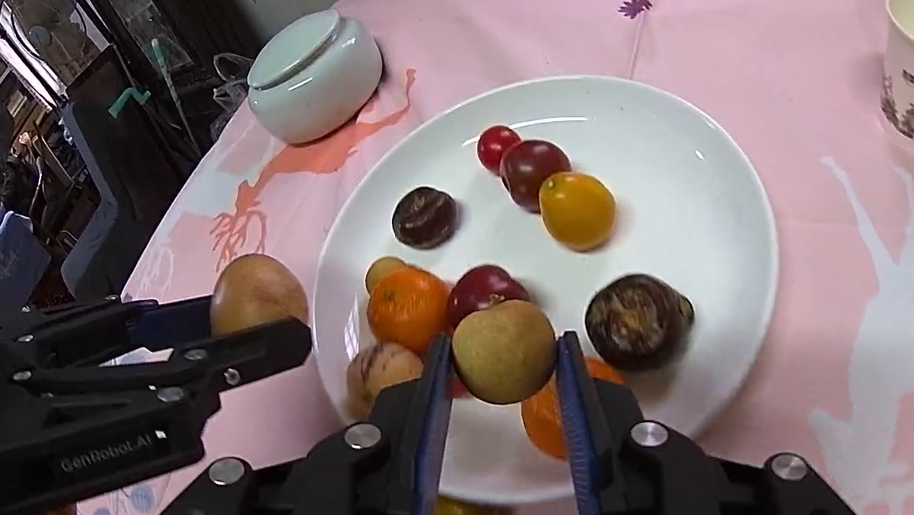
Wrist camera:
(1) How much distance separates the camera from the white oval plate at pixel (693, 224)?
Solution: Depth: 23.6 cm.
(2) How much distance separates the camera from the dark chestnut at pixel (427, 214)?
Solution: Depth: 27.5 cm.
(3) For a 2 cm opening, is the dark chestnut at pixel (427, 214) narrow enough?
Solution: no
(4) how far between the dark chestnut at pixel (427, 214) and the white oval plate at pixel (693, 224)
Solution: My estimate is 15.2 cm.
